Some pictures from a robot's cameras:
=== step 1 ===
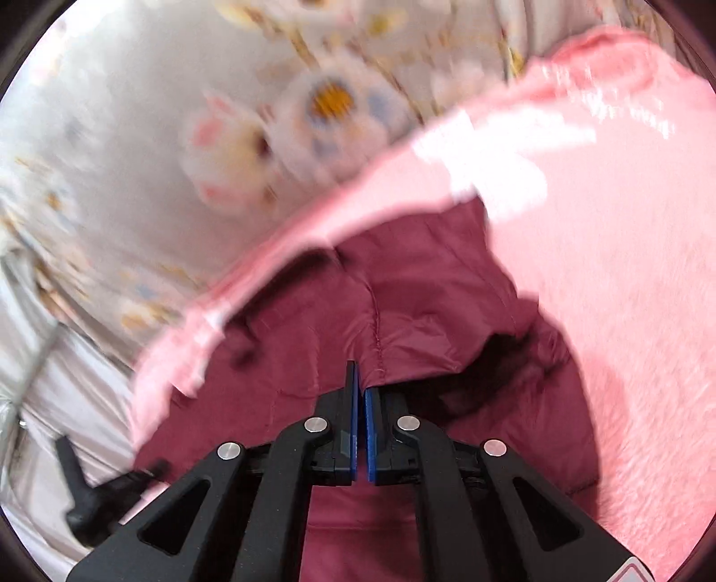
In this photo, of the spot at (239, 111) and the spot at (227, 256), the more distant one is the spot at (227, 256).
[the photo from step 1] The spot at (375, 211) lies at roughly 353 mm from the camera.
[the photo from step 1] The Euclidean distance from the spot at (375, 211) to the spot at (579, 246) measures 258 mm.
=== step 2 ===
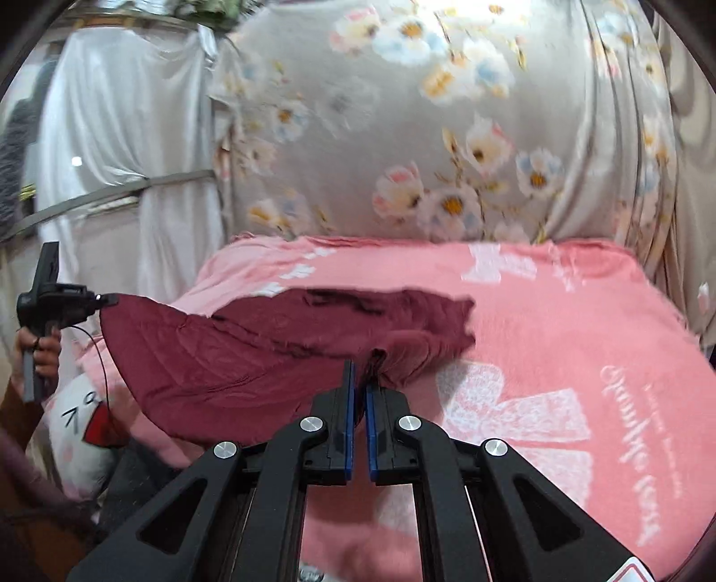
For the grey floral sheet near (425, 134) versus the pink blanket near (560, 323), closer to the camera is the pink blanket.
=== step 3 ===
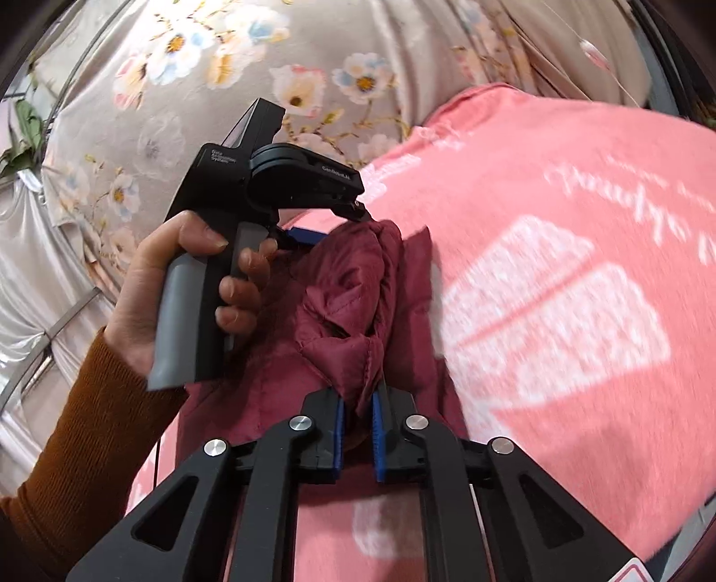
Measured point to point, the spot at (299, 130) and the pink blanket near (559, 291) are 761 mm apart.
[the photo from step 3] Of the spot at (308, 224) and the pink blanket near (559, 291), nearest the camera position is the pink blanket near (559, 291).
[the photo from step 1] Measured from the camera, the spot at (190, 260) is 500 mm away.
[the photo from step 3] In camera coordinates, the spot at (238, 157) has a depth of 140 mm.
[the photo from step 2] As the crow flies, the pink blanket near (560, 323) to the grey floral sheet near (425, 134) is 628 mm.
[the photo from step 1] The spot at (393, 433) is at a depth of 76 mm.
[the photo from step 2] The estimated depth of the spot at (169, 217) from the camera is 788 mm.
